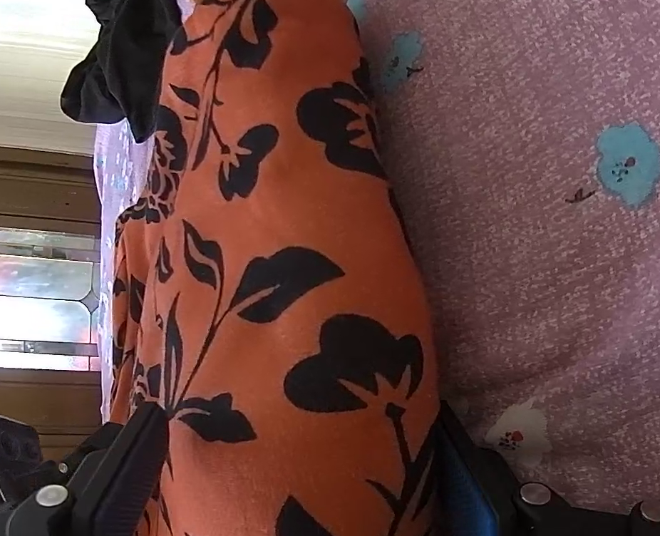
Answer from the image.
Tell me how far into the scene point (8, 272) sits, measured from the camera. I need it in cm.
roughly 87.3 cm
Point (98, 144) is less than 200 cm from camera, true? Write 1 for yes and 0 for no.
1
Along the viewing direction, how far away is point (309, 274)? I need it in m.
roughly 0.098 m
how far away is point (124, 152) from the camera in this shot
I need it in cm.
roughly 55.1 cm
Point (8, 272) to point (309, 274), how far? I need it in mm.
roughly 1103 mm
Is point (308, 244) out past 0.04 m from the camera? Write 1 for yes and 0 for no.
1
